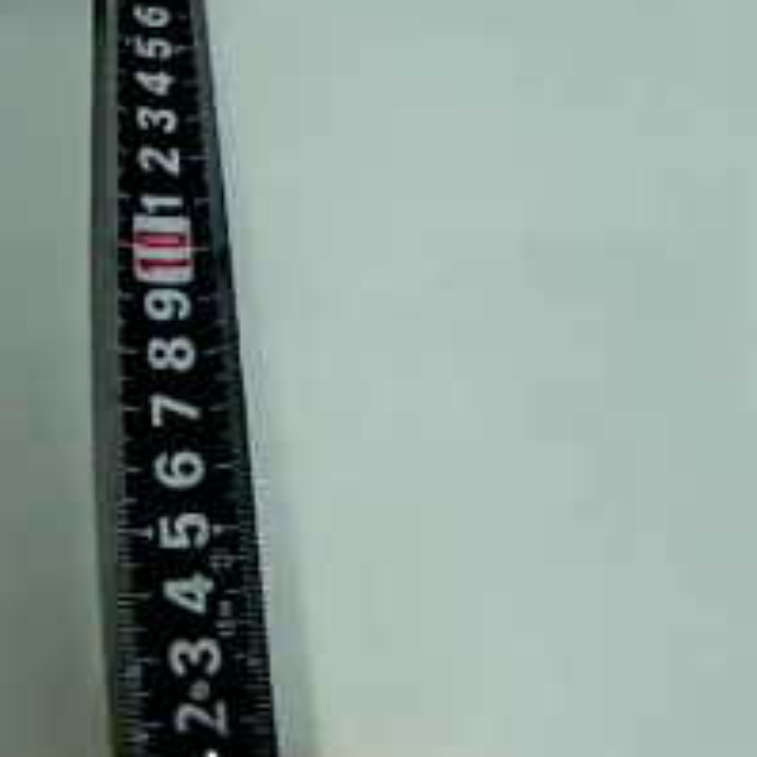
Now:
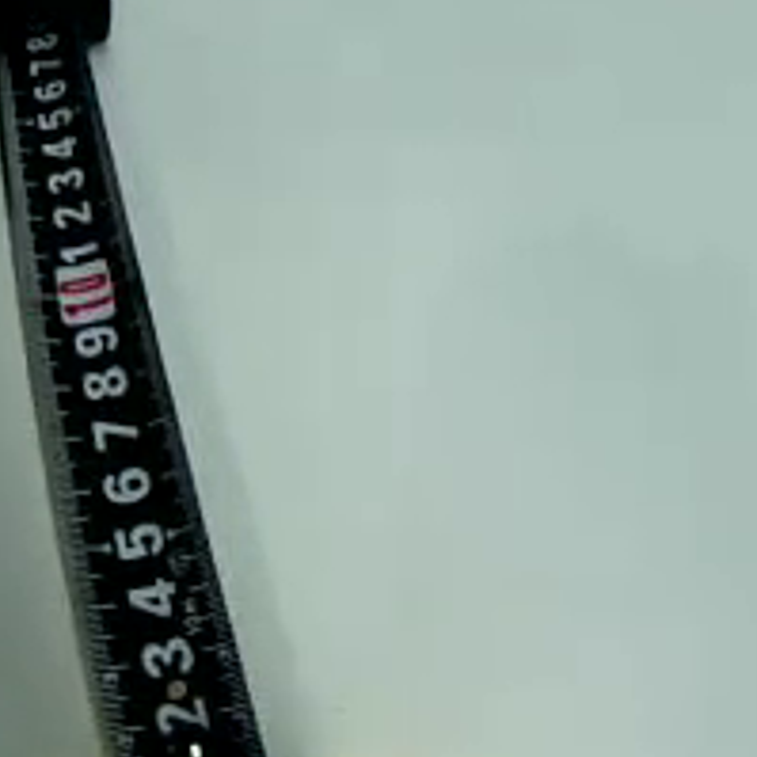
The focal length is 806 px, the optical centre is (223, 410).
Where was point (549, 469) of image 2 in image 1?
[575, 283]
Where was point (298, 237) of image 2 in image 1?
[366, 43]
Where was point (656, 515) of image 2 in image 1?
[669, 347]
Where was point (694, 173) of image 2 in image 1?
[737, 71]
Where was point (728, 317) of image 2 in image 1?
[754, 196]
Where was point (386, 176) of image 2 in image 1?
[454, 9]
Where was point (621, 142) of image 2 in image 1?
[674, 30]
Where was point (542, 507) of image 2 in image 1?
[564, 314]
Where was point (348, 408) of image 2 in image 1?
[394, 192]
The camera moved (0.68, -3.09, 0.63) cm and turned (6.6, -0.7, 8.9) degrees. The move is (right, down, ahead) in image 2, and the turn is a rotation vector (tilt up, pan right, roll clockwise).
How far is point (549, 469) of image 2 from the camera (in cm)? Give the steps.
In image 1: (575, 283)
Lens distortion: too large to triangulate
Estimated depth ~ 14.7 cm
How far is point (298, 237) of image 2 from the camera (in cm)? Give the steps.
In image 1: (366, 43)
Lens distortion: too large to triangulate
Estimated depth ~ 17.1 cm
